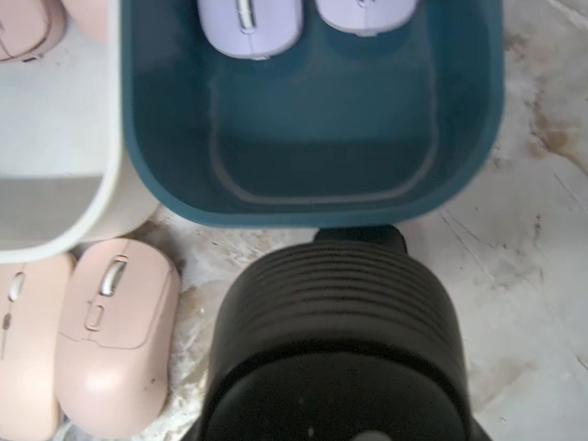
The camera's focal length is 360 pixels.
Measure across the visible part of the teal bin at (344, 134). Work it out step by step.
Real size ≈ 16.2 cm
Edges: (122, 65), (502, 65)
Size in the image = 502 - 122 = 380 px
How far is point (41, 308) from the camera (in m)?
0.21
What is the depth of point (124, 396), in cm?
19.4
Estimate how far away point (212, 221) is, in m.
0.15
